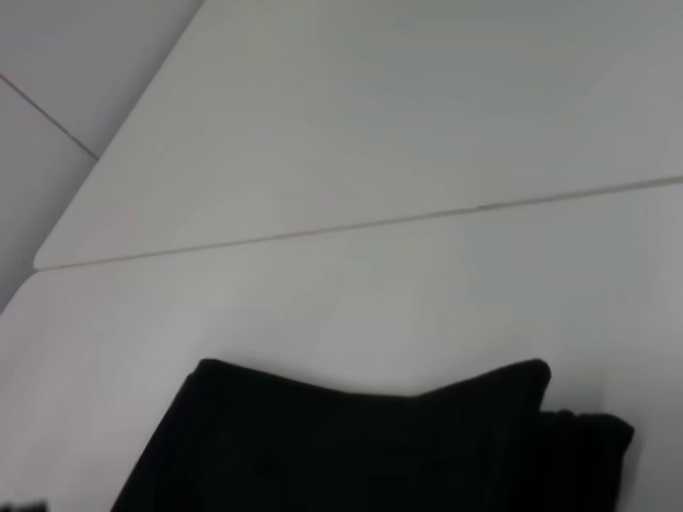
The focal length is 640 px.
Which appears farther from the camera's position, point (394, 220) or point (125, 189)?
point (125, 189)

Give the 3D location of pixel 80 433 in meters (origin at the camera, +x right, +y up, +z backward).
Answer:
(-0.197, -0.130, -0.483)

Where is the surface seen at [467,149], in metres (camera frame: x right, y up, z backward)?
(0.079, 0.071, -0.426)

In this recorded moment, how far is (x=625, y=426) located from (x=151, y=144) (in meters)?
0.658

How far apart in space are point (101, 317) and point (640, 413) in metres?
0.462

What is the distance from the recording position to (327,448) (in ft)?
1.073

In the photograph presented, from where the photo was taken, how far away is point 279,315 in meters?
0.433

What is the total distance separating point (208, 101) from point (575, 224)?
52.6 cm

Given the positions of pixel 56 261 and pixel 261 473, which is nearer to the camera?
pixel 261 473

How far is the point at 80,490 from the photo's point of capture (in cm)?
44.1

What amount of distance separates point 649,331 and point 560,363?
39 millimetres

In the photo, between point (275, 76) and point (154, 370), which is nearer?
point (154, 370)

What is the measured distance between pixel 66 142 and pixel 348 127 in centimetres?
48.2

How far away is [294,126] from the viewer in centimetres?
59.1

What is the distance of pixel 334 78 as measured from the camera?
601 mm

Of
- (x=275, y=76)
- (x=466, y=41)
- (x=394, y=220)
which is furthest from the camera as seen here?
(x=275, y=76)

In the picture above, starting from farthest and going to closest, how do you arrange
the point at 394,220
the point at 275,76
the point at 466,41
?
the point at 275,76, the point at 466,41, the point at 394,220

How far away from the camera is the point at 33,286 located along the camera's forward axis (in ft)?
2.356

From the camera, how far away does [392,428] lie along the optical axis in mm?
310

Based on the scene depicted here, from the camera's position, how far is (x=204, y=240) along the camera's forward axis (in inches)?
21.92

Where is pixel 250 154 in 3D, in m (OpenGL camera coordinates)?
(-0.091, 0.098, -0.606)

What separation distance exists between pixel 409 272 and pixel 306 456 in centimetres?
12.2

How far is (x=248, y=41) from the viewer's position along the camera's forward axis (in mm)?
799
